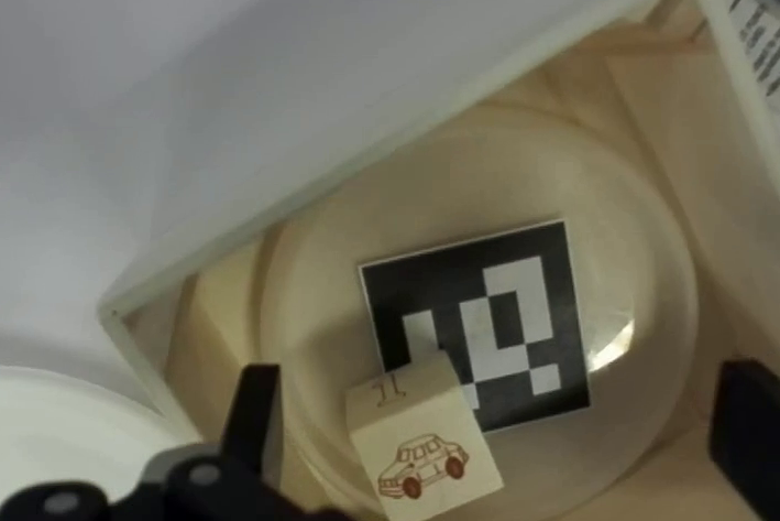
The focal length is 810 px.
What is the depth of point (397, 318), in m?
0.209
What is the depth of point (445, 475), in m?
0.203
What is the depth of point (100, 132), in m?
0.198
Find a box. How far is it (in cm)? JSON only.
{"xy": [702, 139], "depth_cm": 18.4}
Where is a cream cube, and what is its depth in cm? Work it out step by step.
Pixel: (428, 464)
Edge pixels: (389, 372), (447, 510)
Span in pixels = sqrt((447 - 389)^2 + (510 - 372)^2) = 150 px
Real span: about 3.8 cm
Distance = focal length * real span / span in pixels = 810 * 3.8 / 150 = 20.5 cm
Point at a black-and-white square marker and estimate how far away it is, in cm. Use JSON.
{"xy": [476, 321], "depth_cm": 21.0}
